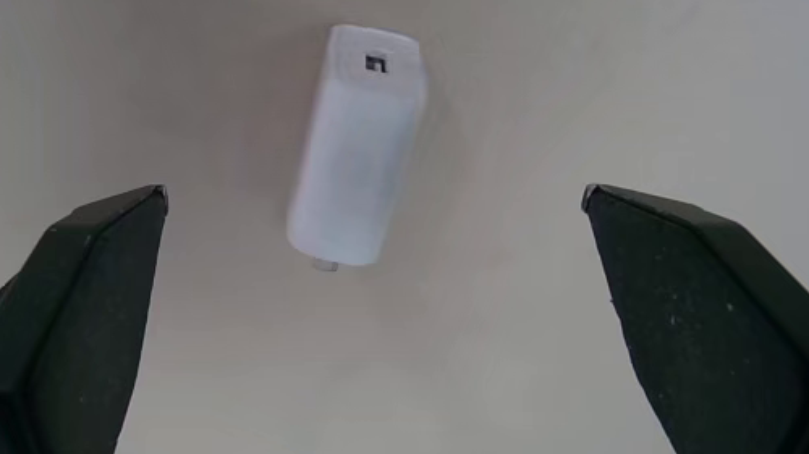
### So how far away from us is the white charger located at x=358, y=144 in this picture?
14.0 cm

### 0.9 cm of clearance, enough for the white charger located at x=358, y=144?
no

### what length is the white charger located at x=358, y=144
5.7 cm

